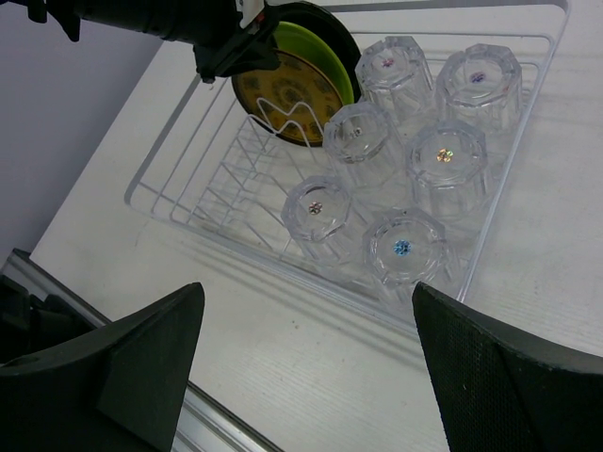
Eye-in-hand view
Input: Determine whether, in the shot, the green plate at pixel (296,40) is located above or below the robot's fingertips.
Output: The green plate at pixel (296,40) appears above the robot's fingertips in the shot.
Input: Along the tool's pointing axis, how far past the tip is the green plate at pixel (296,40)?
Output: Estimated 31.7 centimetres.
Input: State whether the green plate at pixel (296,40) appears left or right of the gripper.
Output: I'm going with left.
